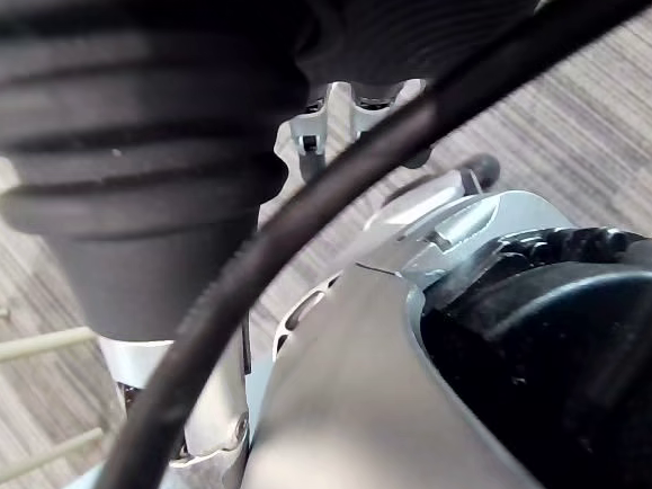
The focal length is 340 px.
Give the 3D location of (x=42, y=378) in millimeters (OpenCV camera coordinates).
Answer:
(-733, 345, 833)

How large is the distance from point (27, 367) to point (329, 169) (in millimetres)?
1163

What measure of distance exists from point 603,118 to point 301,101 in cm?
63.3

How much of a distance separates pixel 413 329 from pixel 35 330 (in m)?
1.087

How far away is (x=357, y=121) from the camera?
0.166 metres

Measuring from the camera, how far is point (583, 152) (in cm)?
52.7

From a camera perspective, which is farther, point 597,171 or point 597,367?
point 597,171

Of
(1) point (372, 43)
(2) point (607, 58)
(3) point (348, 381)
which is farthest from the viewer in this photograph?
(2) point (607, 58)

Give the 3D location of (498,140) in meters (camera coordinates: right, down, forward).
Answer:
(0.269, -0.163, 0.557)

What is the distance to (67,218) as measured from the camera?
0.155 feet

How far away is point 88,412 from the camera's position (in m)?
0.793

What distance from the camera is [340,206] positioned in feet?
0.208

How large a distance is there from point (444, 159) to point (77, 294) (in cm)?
58.9

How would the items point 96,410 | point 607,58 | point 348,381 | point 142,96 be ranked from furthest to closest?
1. point 96,410
2. point 607,58
3. point 348,381
4. point 142,96

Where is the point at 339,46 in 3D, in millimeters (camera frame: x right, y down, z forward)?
(2, -38, 67)

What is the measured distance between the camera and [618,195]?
0.516 meters

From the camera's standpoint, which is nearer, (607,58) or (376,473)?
(376,473)

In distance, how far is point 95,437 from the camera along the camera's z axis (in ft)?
2.550

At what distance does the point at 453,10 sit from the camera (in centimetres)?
6.4

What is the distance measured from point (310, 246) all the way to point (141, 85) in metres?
0.601

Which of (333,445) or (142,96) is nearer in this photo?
(142,96)

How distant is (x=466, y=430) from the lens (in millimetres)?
71

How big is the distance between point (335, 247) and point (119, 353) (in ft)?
1.865
